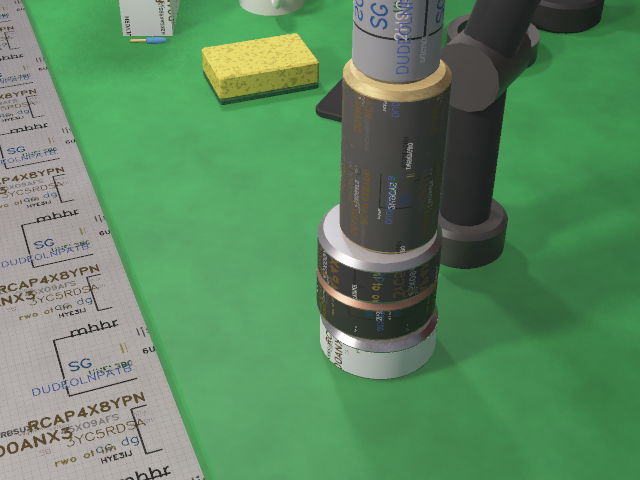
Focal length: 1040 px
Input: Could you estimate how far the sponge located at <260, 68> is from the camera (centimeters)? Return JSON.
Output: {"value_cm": 103.3}
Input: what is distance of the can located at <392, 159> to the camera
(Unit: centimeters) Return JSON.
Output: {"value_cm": 63.4}
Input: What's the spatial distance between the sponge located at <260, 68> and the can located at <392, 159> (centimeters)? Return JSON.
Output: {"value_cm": 43.0}
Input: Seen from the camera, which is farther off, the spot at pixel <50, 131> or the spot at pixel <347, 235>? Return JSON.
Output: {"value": "spot at pixel <50, 131>"}
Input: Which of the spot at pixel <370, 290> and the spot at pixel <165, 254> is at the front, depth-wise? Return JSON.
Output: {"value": "spot at pixel <370, 290>"}
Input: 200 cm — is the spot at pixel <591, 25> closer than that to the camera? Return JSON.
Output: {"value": true}
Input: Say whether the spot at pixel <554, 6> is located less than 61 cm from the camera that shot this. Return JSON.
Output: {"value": false}
